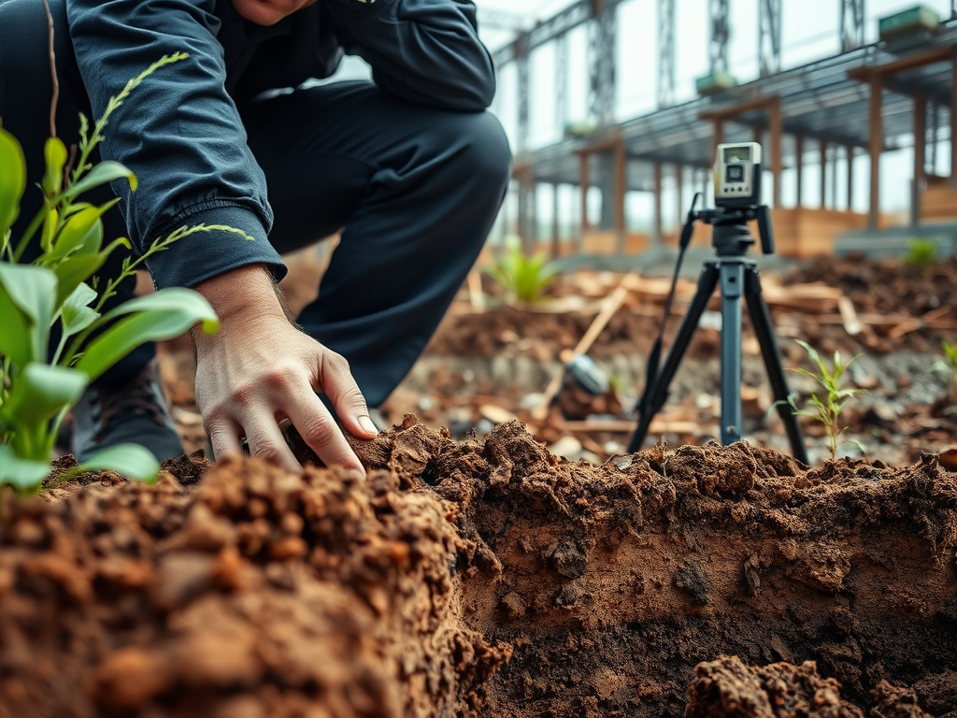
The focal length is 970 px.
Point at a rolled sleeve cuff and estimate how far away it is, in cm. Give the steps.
Pixel: (214, 249)
Opposite edges: (147, 265), (265, 236)
Size in the image = √((265 − 147)² + (265 − 236)²) = 122 px
Actual size ≈ 11.2 cm
Distance from the camera = focal length × actual size ÷ size in the image = 970 × 11.2 ÷ 122 = 89.0 cm
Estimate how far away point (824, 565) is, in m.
0.916
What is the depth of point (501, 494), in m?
0.903
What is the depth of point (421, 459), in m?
0.908
